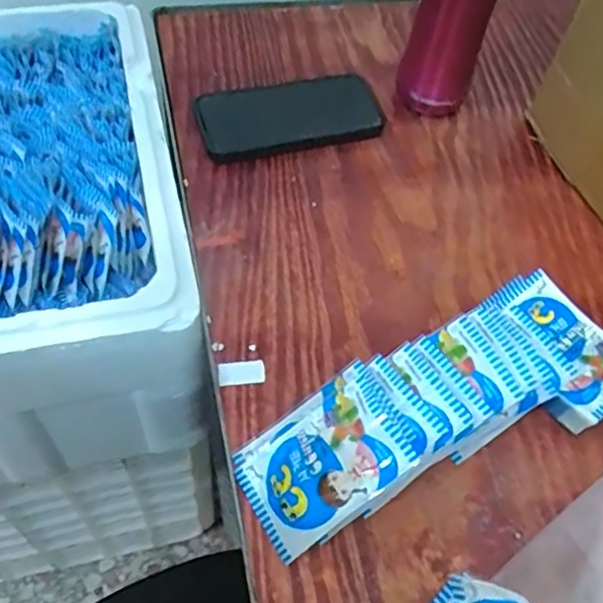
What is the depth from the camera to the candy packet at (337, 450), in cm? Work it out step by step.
Edges: (262, 526), (399, 423)
Real span across the view: about 10.5 cm
Span in pixels = sqrt((399 - 262)^2 + (526 - 423)^2) = 171 px
Focal length: about 640 px
Distance from the camera = focal length * real span / span in pixels = 640 * 10.5 / 171 = 39.3 cm
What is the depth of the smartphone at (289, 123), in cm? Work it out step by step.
Edges: (200, 130), (378, 101)
Real span across the view: about 16.5 cm
Span in pixels = sqrt((378 - 200)^2 + (130 - 101)^2) = 180 px
Distance from the camera = focal length * real span / span in pixels = 640 * 16.5 / 180 = 58.7 cm
